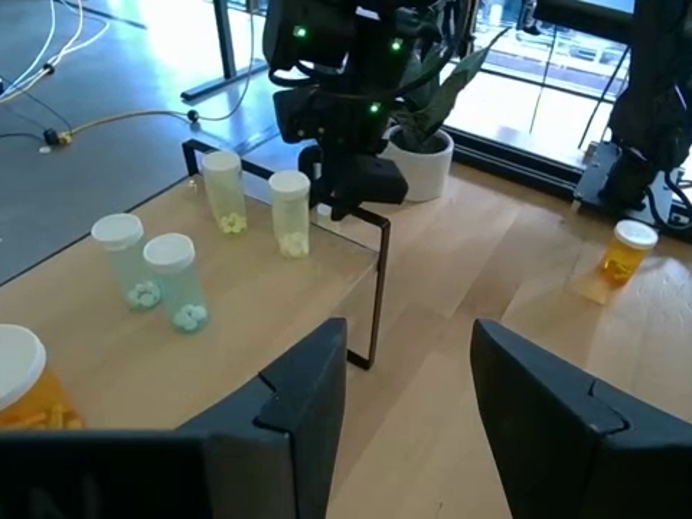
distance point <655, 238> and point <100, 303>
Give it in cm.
56.1 cm
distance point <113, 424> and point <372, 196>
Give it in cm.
26.4 cm
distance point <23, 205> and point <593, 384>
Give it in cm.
249.1 cm
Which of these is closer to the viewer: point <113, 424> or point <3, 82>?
point <113, 424>
